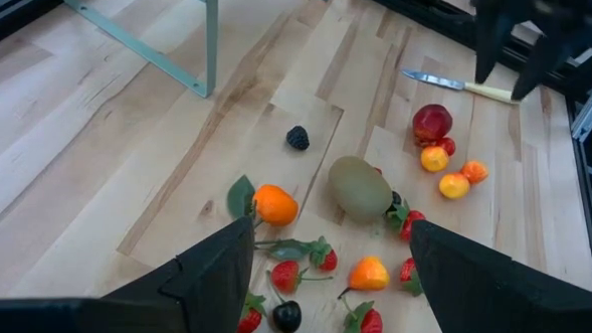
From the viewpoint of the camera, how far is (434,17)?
56.4 cm

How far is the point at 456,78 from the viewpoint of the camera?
1.701 ft

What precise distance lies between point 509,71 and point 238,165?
0.523 meters

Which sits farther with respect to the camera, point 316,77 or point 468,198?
point 316,77

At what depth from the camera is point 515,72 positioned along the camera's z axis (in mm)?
573

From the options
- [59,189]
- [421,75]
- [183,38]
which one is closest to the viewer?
[59,189]

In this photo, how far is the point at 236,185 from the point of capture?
326mm

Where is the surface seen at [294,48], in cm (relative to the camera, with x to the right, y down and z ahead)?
(-0.1, -16.4, 45.8)

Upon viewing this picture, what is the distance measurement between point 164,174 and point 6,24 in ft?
0.790

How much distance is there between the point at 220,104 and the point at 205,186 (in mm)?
107

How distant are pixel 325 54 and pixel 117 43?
0.264 meters

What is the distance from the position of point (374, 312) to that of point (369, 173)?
5.16 inches

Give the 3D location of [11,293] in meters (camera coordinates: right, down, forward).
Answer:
(-0.209, 0.093, 0.240)

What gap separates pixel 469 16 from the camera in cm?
56.2

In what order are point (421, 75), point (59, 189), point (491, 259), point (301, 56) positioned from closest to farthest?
point (491, 259), point (59, 189), point (301, 56), point (421, 75)

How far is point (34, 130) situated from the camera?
307mm

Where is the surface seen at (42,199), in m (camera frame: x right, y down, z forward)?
(-0.215, 0.028, 0.278)

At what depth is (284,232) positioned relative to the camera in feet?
1.027

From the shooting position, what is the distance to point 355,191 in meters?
0.316

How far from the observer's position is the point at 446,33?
57.4 centimetres

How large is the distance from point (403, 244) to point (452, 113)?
0.788 ft

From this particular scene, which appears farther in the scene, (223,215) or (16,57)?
(16,57)

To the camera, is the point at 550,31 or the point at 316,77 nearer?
the point at 550,31
